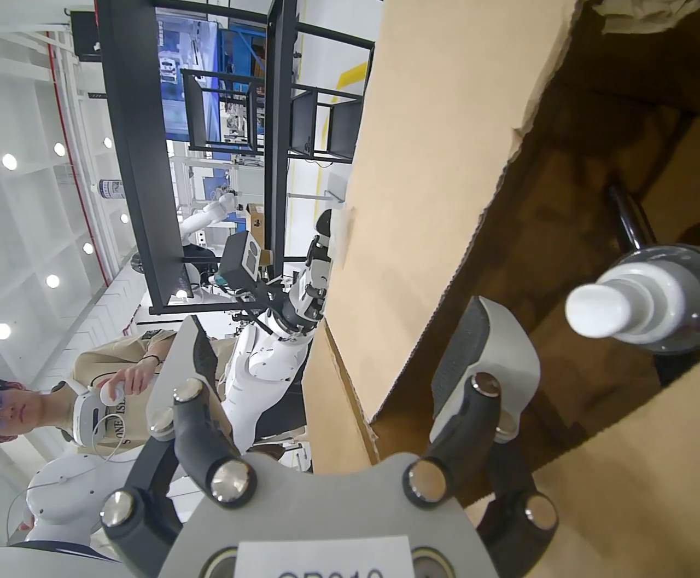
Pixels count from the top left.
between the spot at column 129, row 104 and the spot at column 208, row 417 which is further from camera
That would be the spot at column 129, row 104.

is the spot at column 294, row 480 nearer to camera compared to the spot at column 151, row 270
yep

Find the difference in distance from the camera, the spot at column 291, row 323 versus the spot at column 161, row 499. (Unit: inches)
I'd say 11.5 inches.

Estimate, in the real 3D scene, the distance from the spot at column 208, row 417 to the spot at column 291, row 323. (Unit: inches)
Best guess: 11.4 inches.

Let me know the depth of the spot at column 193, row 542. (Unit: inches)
Around 2.1 inches.

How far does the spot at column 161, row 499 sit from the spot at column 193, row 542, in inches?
That's roughly 1.0 inches.

